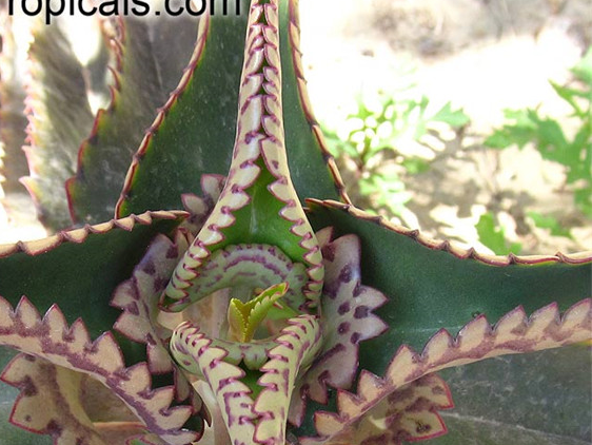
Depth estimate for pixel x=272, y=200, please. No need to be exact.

Approximately 27 cm.

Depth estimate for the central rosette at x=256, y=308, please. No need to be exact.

Approximately 27 cm.

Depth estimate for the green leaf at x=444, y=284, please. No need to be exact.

Approximately 27 cm.

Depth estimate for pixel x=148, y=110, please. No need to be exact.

Approximately 38 cm.

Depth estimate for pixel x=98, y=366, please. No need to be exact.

Approximately 26 cm.

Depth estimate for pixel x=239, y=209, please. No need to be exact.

Approximately 27 cm.

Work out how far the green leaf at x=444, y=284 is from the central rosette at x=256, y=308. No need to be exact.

Approximately 4 cm.

